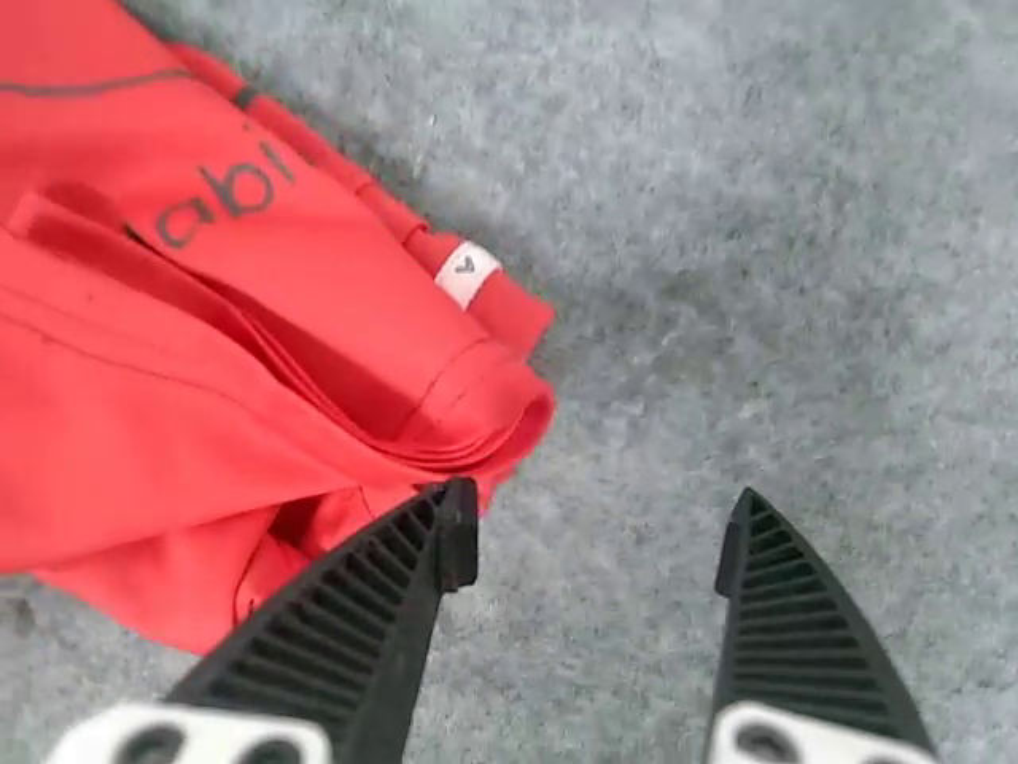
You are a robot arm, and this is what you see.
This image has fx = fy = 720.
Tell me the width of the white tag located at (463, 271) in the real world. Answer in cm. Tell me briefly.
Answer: 1.4 cm wide.
